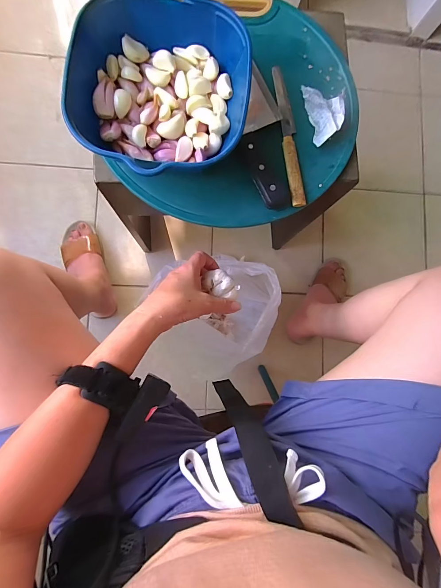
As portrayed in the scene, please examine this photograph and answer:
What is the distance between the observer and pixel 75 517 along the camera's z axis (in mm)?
319

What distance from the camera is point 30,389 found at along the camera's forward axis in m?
0.300

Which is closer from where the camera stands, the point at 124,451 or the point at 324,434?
the point at 124,451

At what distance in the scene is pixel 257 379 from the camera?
2.592ft

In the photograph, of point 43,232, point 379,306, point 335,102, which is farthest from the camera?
point 43,232

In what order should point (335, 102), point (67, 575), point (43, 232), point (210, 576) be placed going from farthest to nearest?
point (43, 232) → point (335, 102) → point (67, 575) → point (210, 576)

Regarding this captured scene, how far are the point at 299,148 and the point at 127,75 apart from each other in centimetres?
22.9

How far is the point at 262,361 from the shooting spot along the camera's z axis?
79.3 centimetres

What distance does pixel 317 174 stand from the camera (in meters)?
0.402

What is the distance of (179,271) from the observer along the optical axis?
1.201ft

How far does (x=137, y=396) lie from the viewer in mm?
310

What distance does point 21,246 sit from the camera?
2.389ft

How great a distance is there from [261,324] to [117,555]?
36.0 cm

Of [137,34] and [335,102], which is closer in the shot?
[137,34]

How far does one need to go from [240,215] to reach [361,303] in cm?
26.2

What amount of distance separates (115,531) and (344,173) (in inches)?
19.09

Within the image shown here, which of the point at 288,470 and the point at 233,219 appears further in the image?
the point at 233,219

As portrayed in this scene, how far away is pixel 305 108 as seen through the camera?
1.331 ft

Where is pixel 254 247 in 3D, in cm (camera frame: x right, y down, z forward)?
(9.0, -12.5, 81.1)

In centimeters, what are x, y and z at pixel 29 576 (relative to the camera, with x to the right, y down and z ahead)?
(-14.6, 21.5, 23.1)

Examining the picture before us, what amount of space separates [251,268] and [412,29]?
36.63 inches

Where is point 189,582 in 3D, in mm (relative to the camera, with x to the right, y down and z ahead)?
(-20, 186, 196)

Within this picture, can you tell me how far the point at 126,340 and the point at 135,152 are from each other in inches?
8.53
